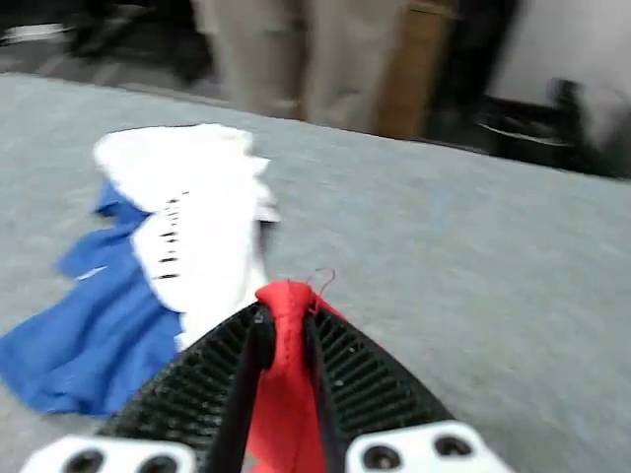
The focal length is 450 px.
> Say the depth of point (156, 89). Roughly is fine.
roughly 1.65m
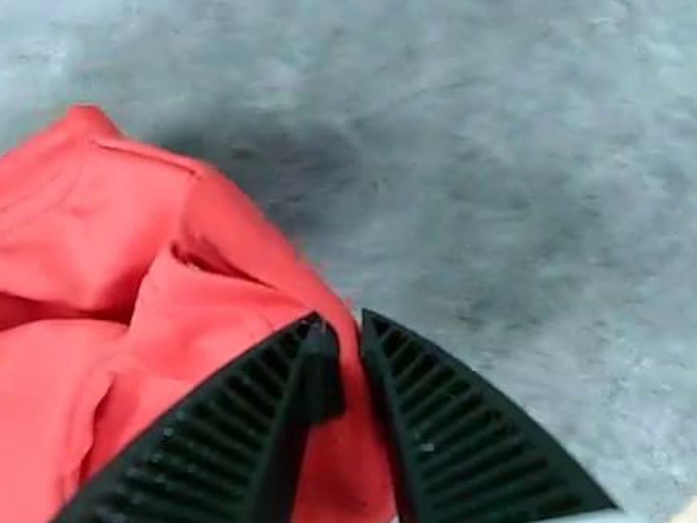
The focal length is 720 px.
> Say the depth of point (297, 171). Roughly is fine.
roughly 0.25m
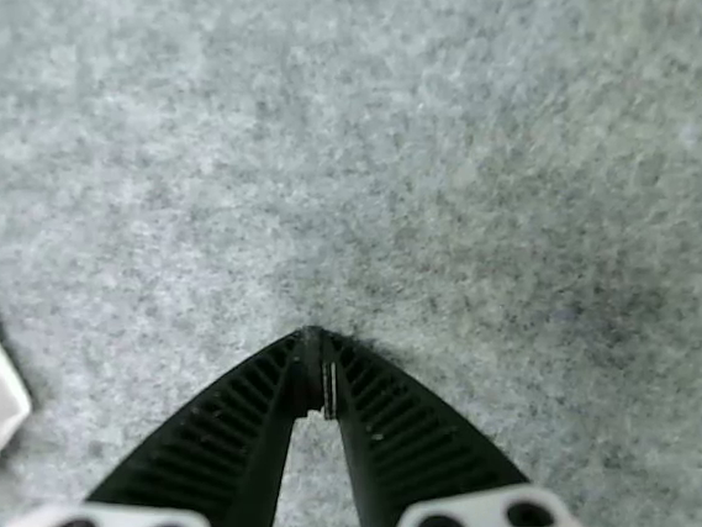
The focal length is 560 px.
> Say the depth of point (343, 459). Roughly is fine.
roughly 0.12m
